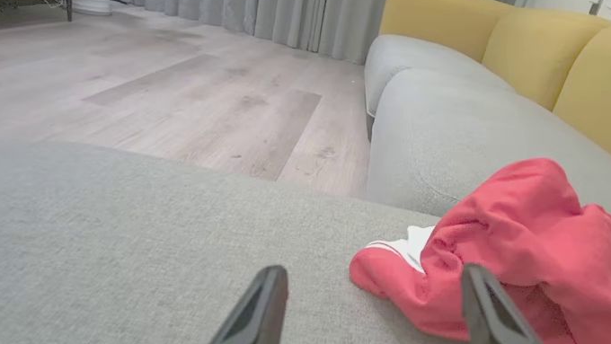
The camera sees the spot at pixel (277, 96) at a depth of 2.191 m.
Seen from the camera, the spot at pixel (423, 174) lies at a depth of 0.649 m.
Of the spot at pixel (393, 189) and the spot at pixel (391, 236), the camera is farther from the spot at pixel (393, 189).
